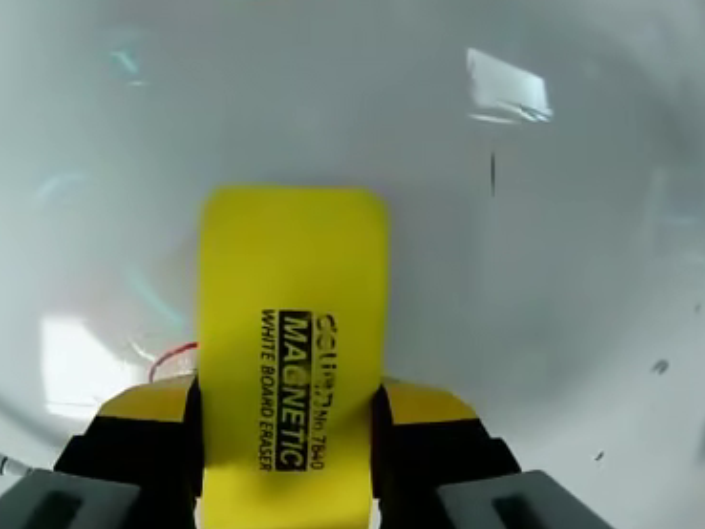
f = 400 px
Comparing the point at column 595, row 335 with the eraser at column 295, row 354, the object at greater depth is the point at column 595, row 335.
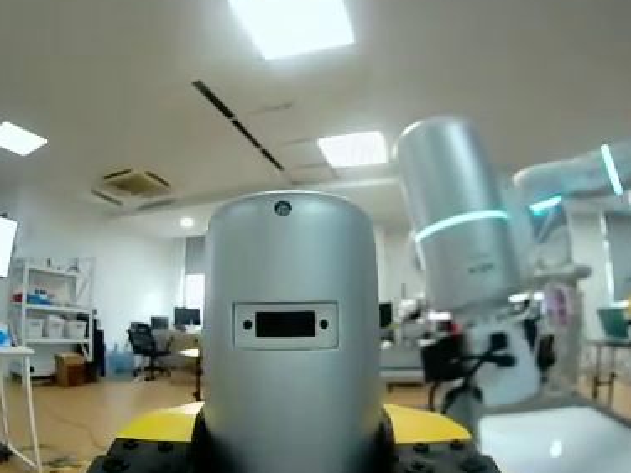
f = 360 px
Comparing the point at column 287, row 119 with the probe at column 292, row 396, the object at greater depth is the point at column 287, row 119.
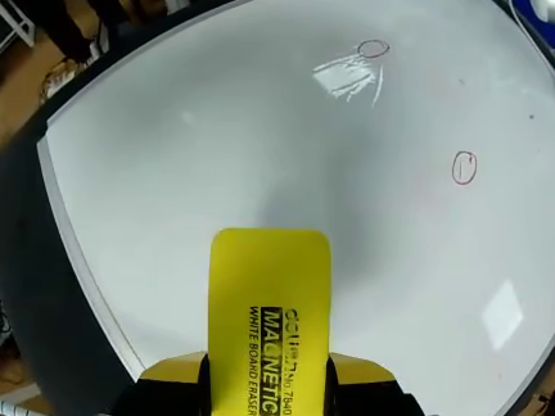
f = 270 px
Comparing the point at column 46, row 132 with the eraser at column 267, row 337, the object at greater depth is the point at column 46, row 132.
